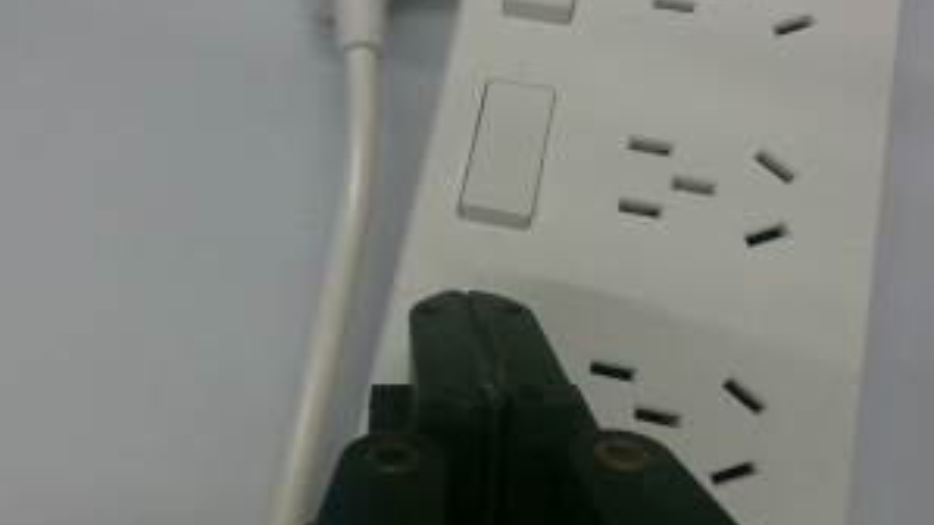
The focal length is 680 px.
Drawing a vertical divider line midway between the white plastic power strip at (x=648, y=195) and the switch at (x=501, y=192), which side of it is the white plastic power strip at (x=648, y=195) on, right or left?
=> Right
If this photo were printed on clear film and viewed from the back, would the switch at (x=501, y=192) be on the left or right of the white plastic power strip at (x=648, y=195)?
=> Right
